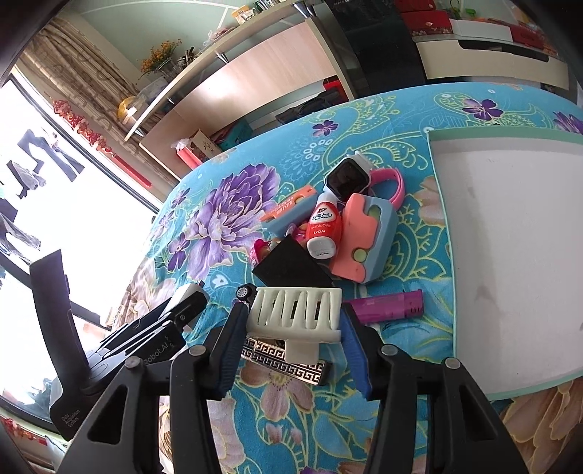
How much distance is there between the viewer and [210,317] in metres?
0.235

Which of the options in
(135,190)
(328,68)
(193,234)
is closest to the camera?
(193,234)

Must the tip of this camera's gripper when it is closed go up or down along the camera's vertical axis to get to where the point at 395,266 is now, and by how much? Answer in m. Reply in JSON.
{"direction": "up", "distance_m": 0.024}

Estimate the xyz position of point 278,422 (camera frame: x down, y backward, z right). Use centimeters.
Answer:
(13.6, -13.9, -1.0)

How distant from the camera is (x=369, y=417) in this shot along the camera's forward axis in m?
0.113

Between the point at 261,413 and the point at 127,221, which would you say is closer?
the point at 261,413

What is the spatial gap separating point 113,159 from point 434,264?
1.660m

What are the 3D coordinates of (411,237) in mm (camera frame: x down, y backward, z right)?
(-11, -167, 101)

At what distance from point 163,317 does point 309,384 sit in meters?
0.123

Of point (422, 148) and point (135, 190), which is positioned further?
point (135, 190)

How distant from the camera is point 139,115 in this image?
980 millimetres

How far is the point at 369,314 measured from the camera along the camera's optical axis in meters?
0.149

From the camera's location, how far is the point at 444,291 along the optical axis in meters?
0.132

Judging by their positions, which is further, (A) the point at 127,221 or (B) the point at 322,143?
(A) the point at 127,221

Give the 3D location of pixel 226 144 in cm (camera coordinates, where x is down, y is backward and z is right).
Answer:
(-74.3, -139.9, -44.7)

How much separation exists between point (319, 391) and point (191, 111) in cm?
179.6

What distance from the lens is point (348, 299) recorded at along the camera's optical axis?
167 millimetres

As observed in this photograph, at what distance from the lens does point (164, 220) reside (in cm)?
45.7

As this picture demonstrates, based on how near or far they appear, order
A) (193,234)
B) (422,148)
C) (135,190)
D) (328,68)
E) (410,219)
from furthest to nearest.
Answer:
1. (135,190)
2. (328,68)
3. (193,234)
4. (422,148)
5. (410,219)

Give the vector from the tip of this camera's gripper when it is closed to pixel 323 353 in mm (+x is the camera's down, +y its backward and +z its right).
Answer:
(42, -28, 24)

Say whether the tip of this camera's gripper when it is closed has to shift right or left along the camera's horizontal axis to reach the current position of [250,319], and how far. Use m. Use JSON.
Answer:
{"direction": "left", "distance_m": 0.022}

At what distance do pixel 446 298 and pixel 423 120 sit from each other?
22.4 cm

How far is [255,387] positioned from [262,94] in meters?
1.526

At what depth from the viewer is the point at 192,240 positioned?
0.336 meters

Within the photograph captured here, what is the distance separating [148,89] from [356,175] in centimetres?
165.4

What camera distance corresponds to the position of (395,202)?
0.583 feet

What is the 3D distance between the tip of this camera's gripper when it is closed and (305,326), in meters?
0.025
